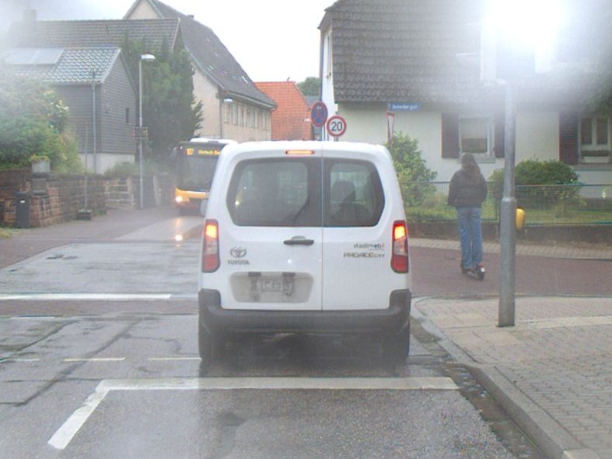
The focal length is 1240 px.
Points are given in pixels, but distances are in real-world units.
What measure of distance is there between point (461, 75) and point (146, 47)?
171 ft

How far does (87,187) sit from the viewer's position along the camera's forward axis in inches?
1667

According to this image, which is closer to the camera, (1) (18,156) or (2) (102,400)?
(2) (102,400)

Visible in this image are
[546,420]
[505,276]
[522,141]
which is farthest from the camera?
[522,141]

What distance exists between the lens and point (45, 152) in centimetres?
3899

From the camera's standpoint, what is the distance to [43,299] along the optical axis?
1594 centimetres

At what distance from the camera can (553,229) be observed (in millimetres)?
26221

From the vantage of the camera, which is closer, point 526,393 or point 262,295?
point 526,393

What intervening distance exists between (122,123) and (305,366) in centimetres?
4808

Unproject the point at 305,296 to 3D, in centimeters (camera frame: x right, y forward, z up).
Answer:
(0, 1003, -51)

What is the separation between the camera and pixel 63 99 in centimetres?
4324

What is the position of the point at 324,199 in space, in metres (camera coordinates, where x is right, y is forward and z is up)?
(0.15, 9.99, 0.24)

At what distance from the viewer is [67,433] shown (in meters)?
7.53

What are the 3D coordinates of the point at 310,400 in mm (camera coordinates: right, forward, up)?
(36, 9129, -1180)

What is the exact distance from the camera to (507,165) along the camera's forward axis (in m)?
36.5

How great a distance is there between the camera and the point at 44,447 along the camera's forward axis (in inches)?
279

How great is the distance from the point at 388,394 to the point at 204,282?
1927mm

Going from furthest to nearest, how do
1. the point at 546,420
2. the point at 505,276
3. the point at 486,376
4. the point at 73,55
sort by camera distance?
the point at 73,55, the point at 505,276, the point at 486,376, the point at 546,420

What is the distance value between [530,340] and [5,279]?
9240mm

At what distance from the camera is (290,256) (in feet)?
32.7

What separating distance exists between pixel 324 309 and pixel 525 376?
1800 mm

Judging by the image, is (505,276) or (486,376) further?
(505,276)

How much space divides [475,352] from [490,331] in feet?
6.19
